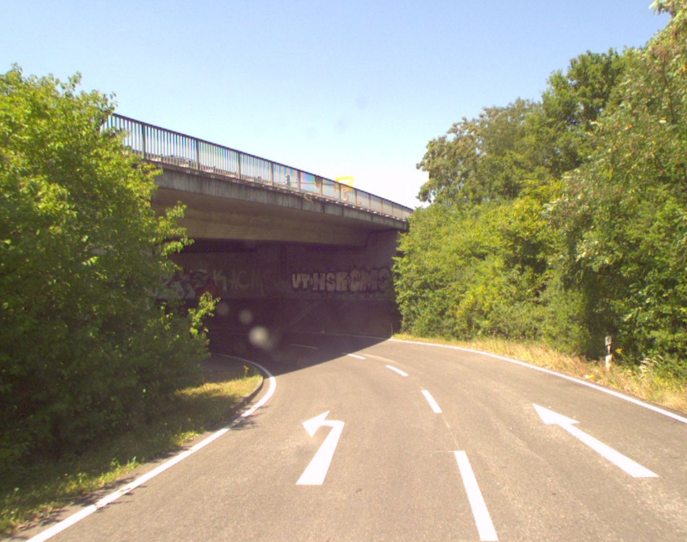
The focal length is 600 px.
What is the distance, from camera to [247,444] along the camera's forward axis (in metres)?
7.95

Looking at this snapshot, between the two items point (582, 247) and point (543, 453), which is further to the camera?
point (582, 247)

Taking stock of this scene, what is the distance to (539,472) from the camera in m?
5.92

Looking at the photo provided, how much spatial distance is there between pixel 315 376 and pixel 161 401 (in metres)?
7.92

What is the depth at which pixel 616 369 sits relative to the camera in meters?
13.2

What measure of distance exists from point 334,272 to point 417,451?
35190 millimetres

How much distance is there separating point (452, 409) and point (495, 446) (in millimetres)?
3156

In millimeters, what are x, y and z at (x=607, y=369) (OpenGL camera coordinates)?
(5958, -2203, -13293)

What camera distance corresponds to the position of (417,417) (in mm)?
9579

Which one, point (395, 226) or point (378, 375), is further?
point (395, 226)

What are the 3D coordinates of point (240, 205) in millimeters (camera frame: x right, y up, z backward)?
(-3480, 2144, -20837)

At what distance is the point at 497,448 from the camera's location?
704cm

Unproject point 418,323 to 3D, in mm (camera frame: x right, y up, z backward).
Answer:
(3728, -2608, -29559)

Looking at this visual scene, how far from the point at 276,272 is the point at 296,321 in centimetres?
733

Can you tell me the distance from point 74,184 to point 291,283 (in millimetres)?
37350

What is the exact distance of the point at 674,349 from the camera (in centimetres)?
1172

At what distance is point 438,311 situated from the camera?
93.0 ft

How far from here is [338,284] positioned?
4204 cm

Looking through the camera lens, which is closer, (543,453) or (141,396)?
(543,453)

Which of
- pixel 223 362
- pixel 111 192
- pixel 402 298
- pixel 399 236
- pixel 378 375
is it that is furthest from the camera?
pixel 399 236

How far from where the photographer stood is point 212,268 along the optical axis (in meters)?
47.9

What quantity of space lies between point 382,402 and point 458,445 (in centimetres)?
425

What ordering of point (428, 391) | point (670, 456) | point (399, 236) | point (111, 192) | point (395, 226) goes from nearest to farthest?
point (670, 456) → point (111, 192) → point (428, 391) → point (395, 226) → point (399, 236)
